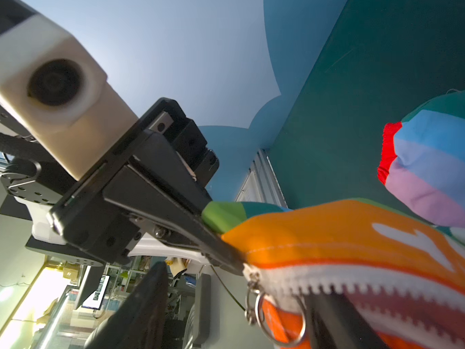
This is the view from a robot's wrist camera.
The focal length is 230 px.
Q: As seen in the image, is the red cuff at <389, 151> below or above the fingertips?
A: Above.
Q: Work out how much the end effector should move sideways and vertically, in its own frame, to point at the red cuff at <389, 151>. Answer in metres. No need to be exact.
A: Right: 0.19 metres; down: 0.04 metres.
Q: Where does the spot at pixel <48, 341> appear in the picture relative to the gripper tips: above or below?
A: Below.
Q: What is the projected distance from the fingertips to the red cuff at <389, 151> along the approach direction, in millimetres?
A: 172 millimetres.
